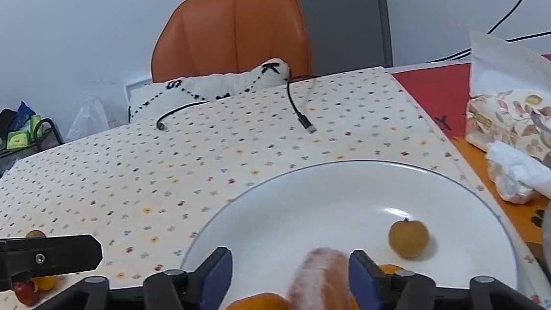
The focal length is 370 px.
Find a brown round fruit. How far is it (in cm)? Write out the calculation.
Position in the image: (409, 238)
Opposite edges: (406, 258), (410, 220)
Span in the image = √((410 - 406)² + (258 - 220)²) = 38 px
Actual span ≈ 2.5 cm
Depth = focal length × actual span / span in the image = 370 × 2.5 / 38 = 24.3 cm
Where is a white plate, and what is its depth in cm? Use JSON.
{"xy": [344, 207], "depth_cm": 28.1}
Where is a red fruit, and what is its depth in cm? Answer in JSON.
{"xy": [27, 293], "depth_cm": 25.3}
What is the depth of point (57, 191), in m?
0.435
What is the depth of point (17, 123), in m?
1.581
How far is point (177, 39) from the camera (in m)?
0.959
